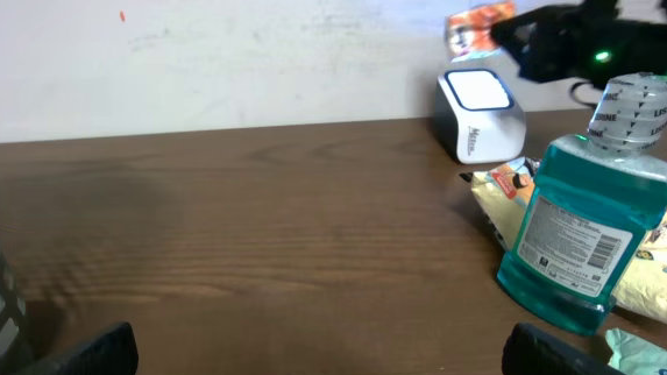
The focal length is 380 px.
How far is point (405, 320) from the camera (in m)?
0.289
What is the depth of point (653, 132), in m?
0.205
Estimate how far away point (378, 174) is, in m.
0.467
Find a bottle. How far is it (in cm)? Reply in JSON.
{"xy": [608, 188], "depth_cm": 22.0}
